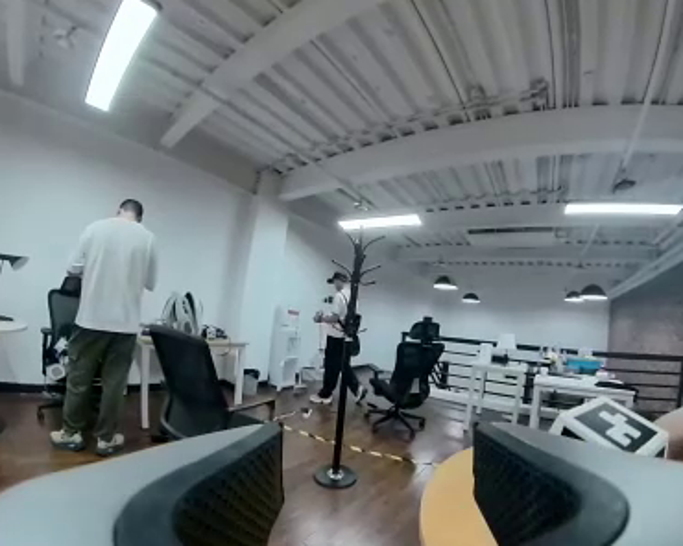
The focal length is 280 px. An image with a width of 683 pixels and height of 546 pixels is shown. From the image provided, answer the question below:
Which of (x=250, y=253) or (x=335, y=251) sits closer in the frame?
(x=250, y=253)

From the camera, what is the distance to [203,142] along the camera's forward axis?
2936 millimetres

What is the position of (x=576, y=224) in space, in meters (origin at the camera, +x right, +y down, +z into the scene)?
(2.964, -0.692, 2.823)

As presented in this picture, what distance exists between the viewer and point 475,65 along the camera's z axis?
5.167ft

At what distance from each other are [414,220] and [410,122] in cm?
108.1

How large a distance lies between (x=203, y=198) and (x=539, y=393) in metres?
3.753

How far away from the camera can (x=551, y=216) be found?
304.4 centimetres

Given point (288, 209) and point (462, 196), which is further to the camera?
point (288, 209)

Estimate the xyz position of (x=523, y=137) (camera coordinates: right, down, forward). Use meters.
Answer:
(1.376, -1.093, 1.802)

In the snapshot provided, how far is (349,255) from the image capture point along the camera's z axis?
201.31 inches

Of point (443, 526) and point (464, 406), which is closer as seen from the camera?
point (443, 526)

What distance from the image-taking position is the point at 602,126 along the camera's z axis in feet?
4.622

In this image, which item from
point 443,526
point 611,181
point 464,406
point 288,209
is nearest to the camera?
point 443,526

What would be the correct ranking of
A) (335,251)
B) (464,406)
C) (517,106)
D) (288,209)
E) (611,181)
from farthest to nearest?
(335,251) → (288,209) → (464,406) → (611,181) → (517,106)

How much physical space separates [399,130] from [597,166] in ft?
6.822

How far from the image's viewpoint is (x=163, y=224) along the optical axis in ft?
8.798

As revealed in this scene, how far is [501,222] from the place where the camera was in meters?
3.475

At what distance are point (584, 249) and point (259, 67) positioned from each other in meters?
4.814

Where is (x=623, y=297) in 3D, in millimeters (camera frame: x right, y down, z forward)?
(5079, 351, 3584)

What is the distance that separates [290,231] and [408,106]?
2.446 metres

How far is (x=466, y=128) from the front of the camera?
6.945 feet

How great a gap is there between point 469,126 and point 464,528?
8.563 feet

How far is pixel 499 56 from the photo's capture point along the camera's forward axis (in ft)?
4.707
